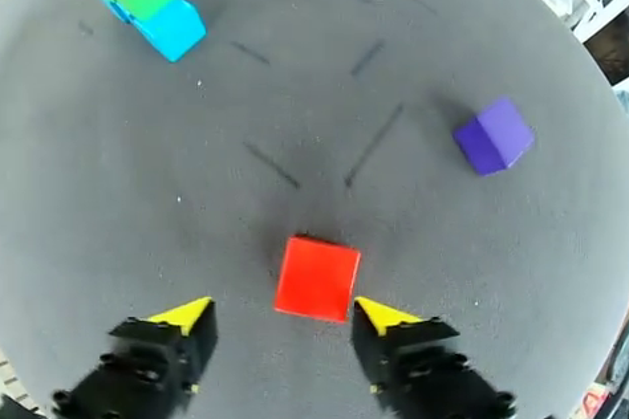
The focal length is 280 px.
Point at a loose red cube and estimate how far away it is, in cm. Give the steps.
Pixel: (319, 277)
Endpoints: (280, 272), (353, 286)
Size in the image = sqrt((353 - 280)^2 + (286 - 272)^2) = 74 px
True size ≈ 2.9 cm
Depth = focal length * true size / size in the image = 280 * 2.9 / 74 = 11.0 cm
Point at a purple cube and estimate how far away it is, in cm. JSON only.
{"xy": [494, 134], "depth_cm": 10.7}
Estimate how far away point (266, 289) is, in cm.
13.5
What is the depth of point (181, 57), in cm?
15.0
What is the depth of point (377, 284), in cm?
13.3
